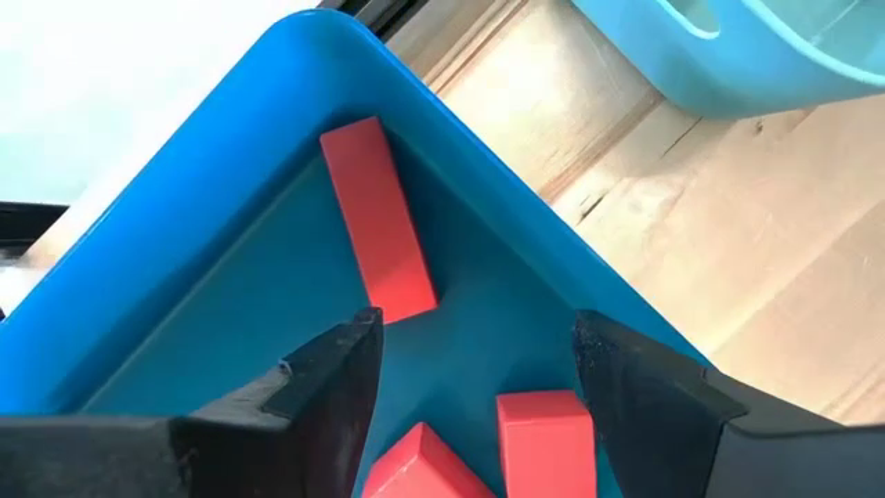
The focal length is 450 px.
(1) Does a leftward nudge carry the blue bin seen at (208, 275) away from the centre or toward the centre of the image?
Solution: Away from the centre
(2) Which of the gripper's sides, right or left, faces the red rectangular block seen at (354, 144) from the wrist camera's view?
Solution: Left
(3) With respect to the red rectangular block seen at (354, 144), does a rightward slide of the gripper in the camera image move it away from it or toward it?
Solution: Away from it
